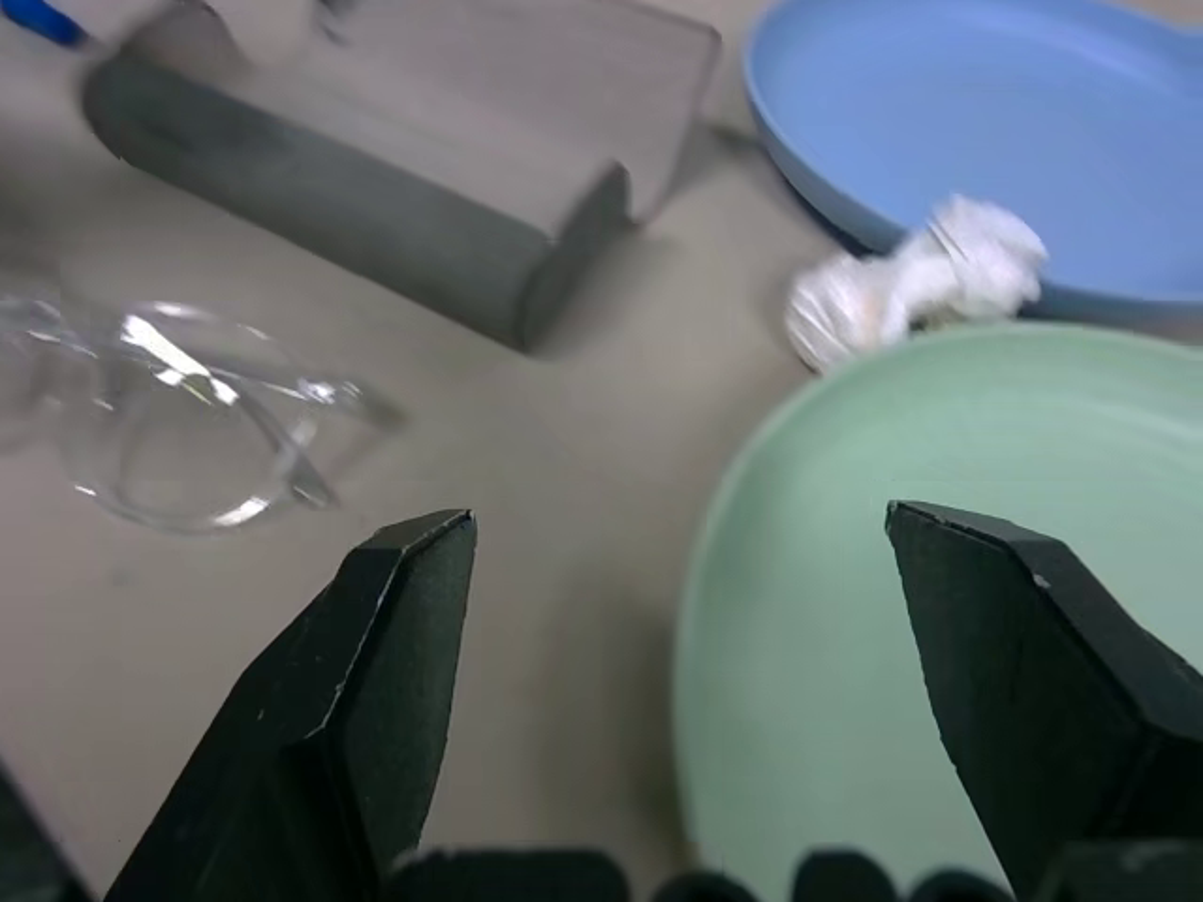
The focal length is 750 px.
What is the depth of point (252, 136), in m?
0.180
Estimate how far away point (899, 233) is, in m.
0.188
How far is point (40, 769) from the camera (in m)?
0.124
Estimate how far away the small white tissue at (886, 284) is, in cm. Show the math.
True size: about 5.9 cm
Edge pixels: (786, 314), (1038, 240)
Apparent size = sqrt((1038 - 786)^2 + (314 - 240)^2) = 263 px
Distance = focal length * true size / apparent size = 750 * 5.9 / 263 = 16.8 cm
